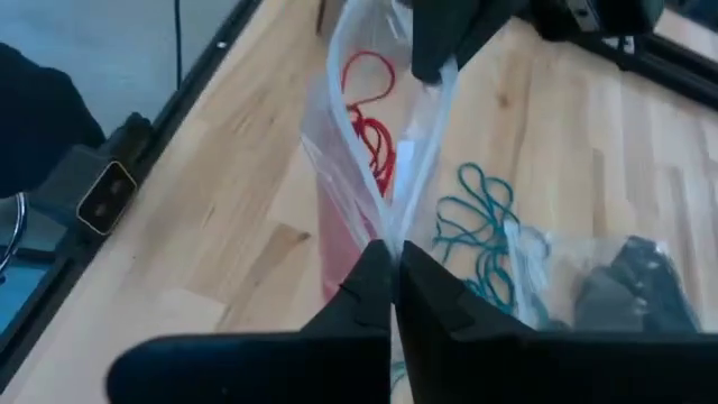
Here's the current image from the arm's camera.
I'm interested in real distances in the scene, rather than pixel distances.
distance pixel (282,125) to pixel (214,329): 179 mm.
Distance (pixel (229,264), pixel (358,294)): 227 mm.
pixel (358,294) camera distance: 71 mm.
